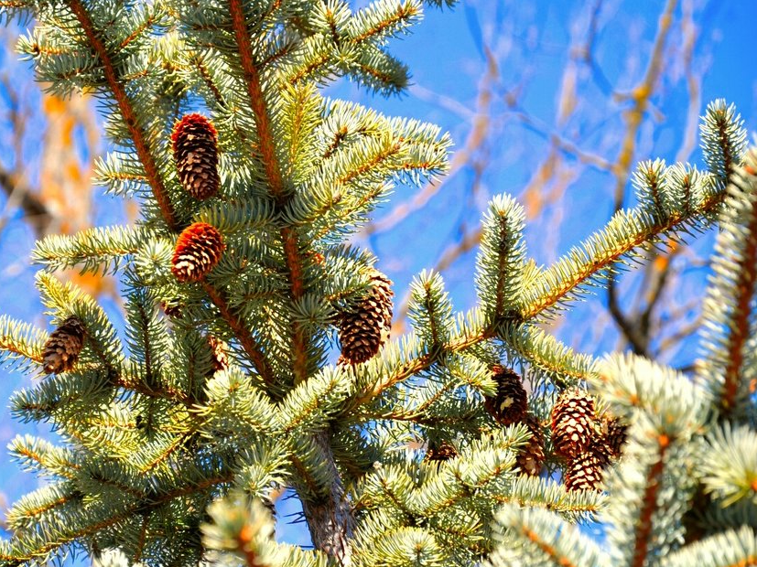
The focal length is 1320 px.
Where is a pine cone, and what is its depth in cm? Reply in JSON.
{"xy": [367, 323], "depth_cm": 115.6}
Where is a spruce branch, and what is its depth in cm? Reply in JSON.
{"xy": [125, 111], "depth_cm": 113.9}
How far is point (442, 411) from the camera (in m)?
1.20
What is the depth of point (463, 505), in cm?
109.4
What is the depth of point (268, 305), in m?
1.19
